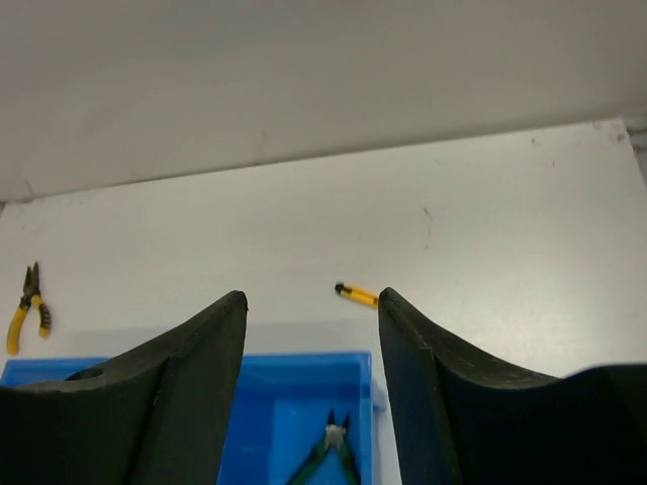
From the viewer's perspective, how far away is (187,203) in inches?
26.31

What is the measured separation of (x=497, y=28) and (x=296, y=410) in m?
0.49

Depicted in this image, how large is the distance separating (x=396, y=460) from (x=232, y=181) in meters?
0.47

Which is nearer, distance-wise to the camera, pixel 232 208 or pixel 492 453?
pixel 492 453

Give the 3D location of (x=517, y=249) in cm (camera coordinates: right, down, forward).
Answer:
(23.5, 0.4, 48.7)

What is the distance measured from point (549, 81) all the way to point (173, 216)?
1.905 feet

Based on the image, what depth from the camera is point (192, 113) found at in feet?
1.89

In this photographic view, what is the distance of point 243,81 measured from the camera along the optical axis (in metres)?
0.52

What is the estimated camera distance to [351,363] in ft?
1.23

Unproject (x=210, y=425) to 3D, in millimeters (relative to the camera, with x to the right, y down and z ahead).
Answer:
(-30, 47, 103)

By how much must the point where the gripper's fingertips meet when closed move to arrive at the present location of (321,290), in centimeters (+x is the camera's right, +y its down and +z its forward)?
(0.0, 4.1, 38.4)

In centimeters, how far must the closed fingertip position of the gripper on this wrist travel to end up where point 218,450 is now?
5.9

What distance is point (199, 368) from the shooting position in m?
0.10

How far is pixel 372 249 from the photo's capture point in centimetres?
53.9

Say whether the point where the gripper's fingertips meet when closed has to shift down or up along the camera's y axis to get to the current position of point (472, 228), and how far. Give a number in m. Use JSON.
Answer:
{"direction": "up", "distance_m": 0.041}

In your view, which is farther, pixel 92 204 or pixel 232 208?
pixel 92 204

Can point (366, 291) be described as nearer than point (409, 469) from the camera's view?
No

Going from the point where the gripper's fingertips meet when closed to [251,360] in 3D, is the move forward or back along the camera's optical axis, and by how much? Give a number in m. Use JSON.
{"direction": "forward", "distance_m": 0.251}

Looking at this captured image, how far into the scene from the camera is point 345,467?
1.400ft

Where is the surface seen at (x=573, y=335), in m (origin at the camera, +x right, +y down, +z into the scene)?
(0.270, 0.098, 0.430)

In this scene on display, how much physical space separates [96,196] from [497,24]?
706 millimetres

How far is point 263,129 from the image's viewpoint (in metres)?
0.60

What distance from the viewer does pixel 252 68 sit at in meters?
0.50

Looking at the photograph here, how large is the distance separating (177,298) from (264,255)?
0.15m

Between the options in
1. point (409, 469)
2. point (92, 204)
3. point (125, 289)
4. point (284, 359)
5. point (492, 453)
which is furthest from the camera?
point (92, 204)

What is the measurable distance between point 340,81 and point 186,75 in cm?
20.0

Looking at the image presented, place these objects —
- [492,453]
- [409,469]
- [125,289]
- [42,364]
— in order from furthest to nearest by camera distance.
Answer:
[125,289] > [42,364] > [409,469] > [492,453]
